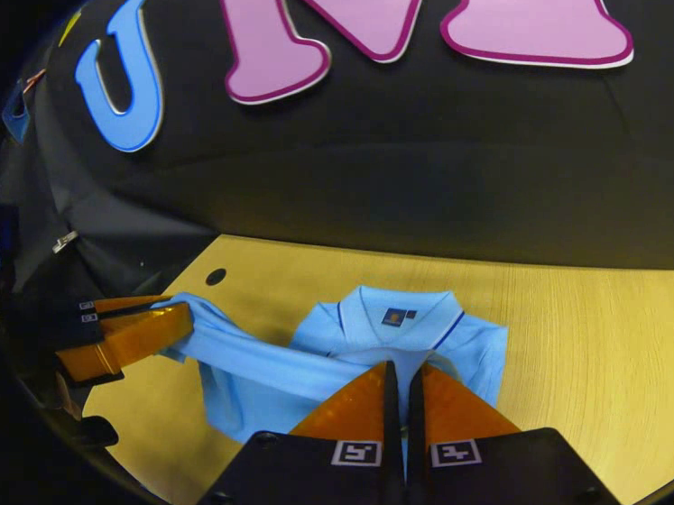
How far is it from the surface at (567, 78) over to the surface at (480, 267)? Measure in inches. Answer in a sentence.
=> That's roughly 13.2 inches.
The surface at (480, 267) or the surface at (370, 177): which one is farther away from the camera? Answer in a sentence.
=> I think the surface at (480, 267).
Report the point-to-point distance between the surface at (623, 106) and the surface at (551, 195). Measure in inches. Answer in a sentence.
=> That's roughly 5.3 inches.
I want to know how far the surface at (551, 195) is from the camera. Measure in inches. Answer in a sentence.
=> The depth is 9.1 inches.
For the log: distance between the surface at (349, 161) and the surface at (370, 177)? Measure in inches. Tell me briefly.
=> Around 1.2 inches, point to point.
For this photo, is the surface at (349, 161) or the surface at (567, 78) closer to the camera? Tell me briefly.
=> The surface at (567, 78), it seems.
